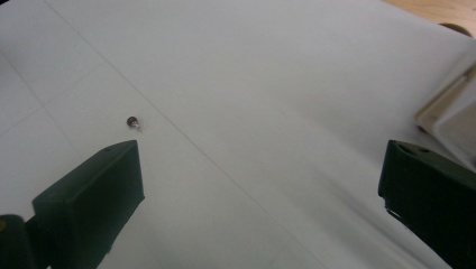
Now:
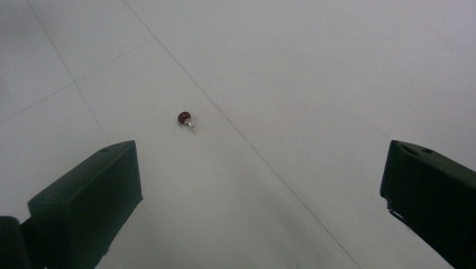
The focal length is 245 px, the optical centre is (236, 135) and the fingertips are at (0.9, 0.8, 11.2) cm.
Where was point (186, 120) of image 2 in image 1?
[133, 123]
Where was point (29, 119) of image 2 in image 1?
[8, 141]
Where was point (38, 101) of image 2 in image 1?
[14, 125]
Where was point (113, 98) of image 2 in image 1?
[76, 114]
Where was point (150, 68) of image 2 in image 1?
[104, 86]
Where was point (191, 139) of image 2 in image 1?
[139, 138]
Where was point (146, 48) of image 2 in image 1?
[99, 70]
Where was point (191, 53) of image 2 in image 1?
[136, 69]
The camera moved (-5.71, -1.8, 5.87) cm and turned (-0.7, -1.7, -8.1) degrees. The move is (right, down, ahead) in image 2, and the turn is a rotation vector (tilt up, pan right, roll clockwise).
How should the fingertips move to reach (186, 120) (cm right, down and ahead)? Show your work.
In image 1: (133, 123)
Lens distortion: small
Without the rotation = (133, 123) rotated by (0.7, 1.7, 8.1) degrees = (144, 106)
Parallax in x = 144 - 186 = -42 px
Pixels from centre = 144 - 236 = -92 px
Depth = (focal length * move right - pixels from centre * move ahead) / parallax = (245 * (-5.71) - (-92) * 5.87) / (-42) = (-1398.95 - (-540.04)) / (-42) = -858.91 / (-42) = 20.5 cm
Right of the camera = (x - centre x) * depth / focal length = (186 - 236) * 20.5 / 245 = -4.2 cm
Down from the camera = (y - centre y) * depth / focal length = (120 - 135) * 20.5 / 245 = -1.3 cm
From the fingertips = (right, down, depth) - fingertips = (-4.2, -1.3, 20.5) - (0.9, 0.8, 11.2) = (-5.1, -2.1, 9.3) cm
If I closed now, would that point be between the fingertips? no
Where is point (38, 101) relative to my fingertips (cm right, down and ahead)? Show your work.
In image 1: (14, 125)
Lens distortion: small
Without the rotation = (14, 125) rotated by (0.7, 1.7, 8.1) degrees = (30, 92)
Parallax in y = 92 - 101 = -9 px, too small to triangulate
Depth by eye: about 22.8 cm
Right of the camera: about -18.7 cm
Down from the camera: about -3.2 cm
From the fingertips = (right, down, depth) - fingertips = (-18.7, -3.2, 22.8) - (0.9, 0.8, 11.2) = (-19.6, -4.0, 11.6) cm
If I closed now, would that point be between the fingertips? no
